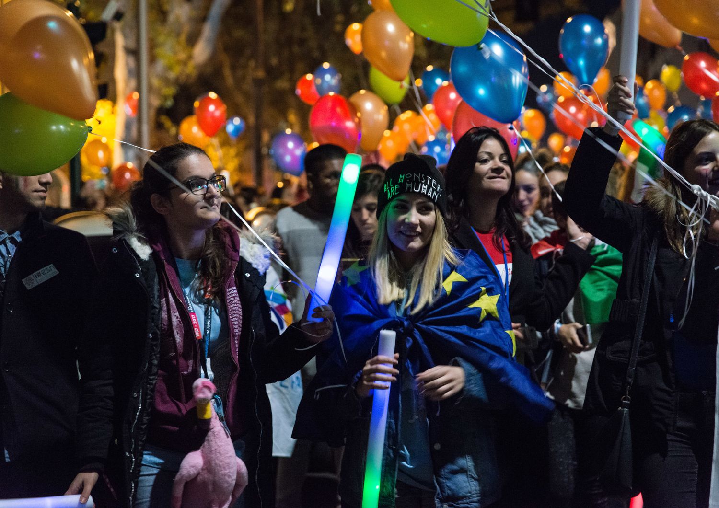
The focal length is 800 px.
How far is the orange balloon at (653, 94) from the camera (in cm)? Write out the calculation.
Opposite edges: (655, 79), (655, 110)
Actual size: about 36.6 cm
Apparent size = 110 - 79 = 31 px
Distance from the camera = focal length * actual size / apparent size = 800 * 36.6 / 31 = 944.5 cm
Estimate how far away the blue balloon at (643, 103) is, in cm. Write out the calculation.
Opposite edges: (638, 87), (646, 118)
Actual size: about 37.3 cm
Apparent size = sqrt((646 - 638)^2 + (118 - 87)^2) = 32 px
Distance from the camera = focal length * actual size / apparent size = 800 * 37.3 / 32 = 932.5 cm
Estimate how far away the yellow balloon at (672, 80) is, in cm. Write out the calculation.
Opposite edges: (672, 65), (672, 93)
Actual size: about 34.5 cm
Apparent size = 93 - 65 = 28 px
Distance from the camera = focal length * actual size / apparent size = 800 * 34.5 / 28 = 985.7 cm
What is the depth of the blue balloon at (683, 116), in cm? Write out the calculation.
Opposite edges: (666, 124), (694, 109)
Actual size: about 29.3 cm
Apparent size = sqrt((694 - 666)^2 + (124 - 109)^2) = 32 px
Distance from the camera = focal length * actual size / apparent size = 800 * 29.3 / 32 = 732.5 cm
